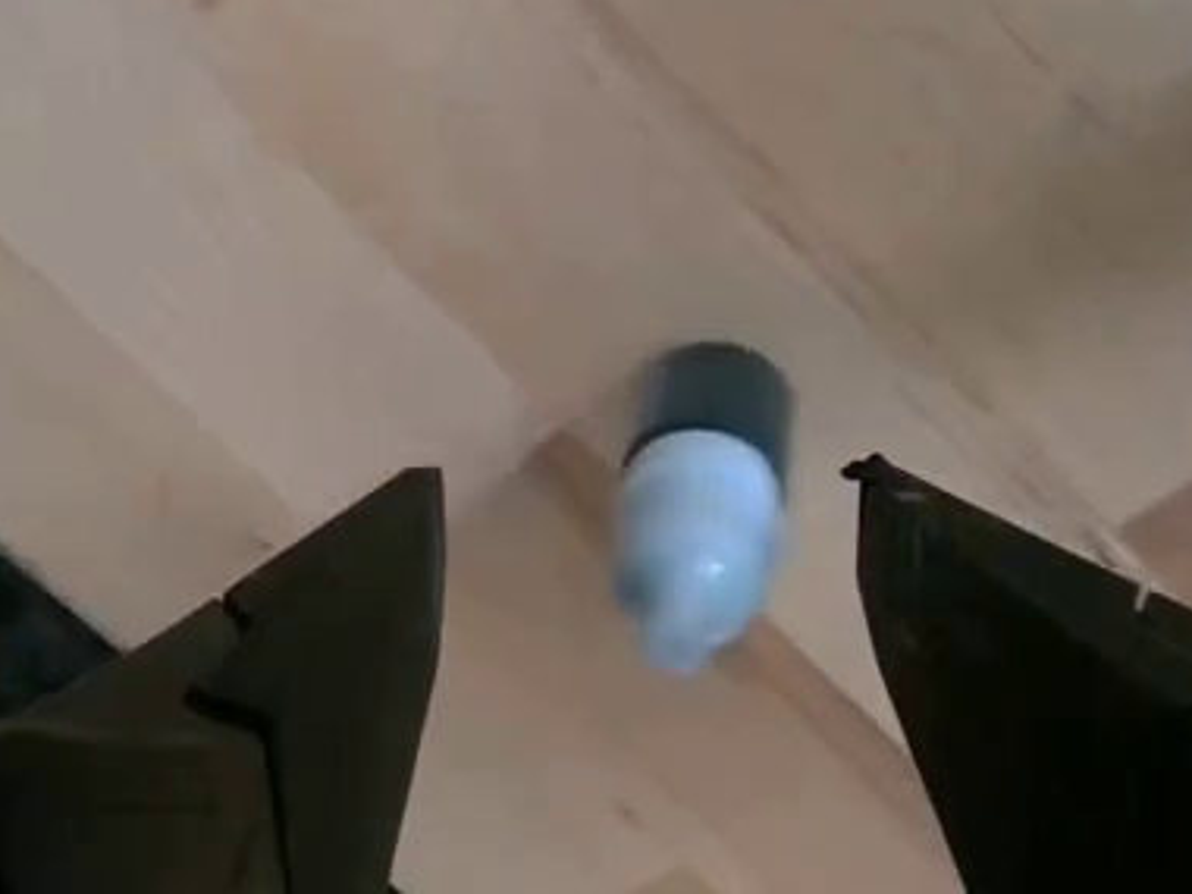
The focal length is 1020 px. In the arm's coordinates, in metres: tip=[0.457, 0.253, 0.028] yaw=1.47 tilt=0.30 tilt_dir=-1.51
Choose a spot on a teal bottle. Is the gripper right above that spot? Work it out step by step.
Teal bottle: at (697, 503)
Spot straight below the gripper: (664, 504)
Error right in the picture ~ 0.005 m
Error up in the picture ~ 0.004 m
Picture right, in the arm's axes = (cos(yaw), sin(yaw)) = (cos(1.47), sin(1.47)) = (0.101, 0.995)
Picture up, in the arm's axes = (-sin(yaw), cos(yaw)) = (-0.995, 0.101)
Move = error right * picture right + error up * picture up = 0.005 * (0.101, 0.995) + 0.004 * (-0.995, 0.101) = (-0.003, 0.005) m
New position = tip + move = (0.457, 0.253) + (-0.003, 0.005) = (0.454, 0.258) m
Length of the move = sqrt((-0.003)**2 + 0.005**2) = 0.006 m
Lined up (within 0.02 m)? 0.006 < 0.02, so yes
